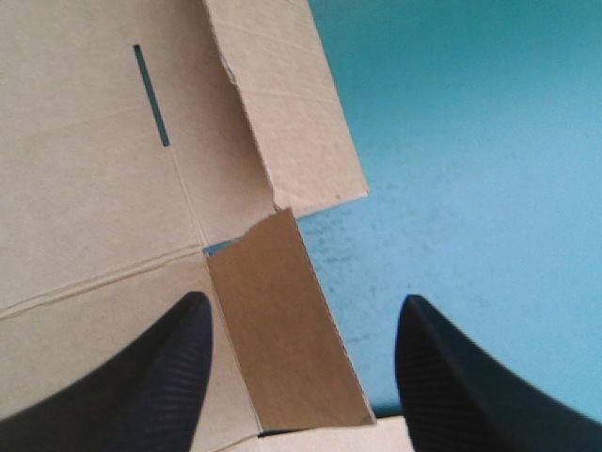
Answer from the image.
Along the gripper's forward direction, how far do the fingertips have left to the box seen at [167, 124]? Around 149 mm.
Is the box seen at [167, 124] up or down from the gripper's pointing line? Up.
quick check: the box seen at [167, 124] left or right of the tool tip Left.
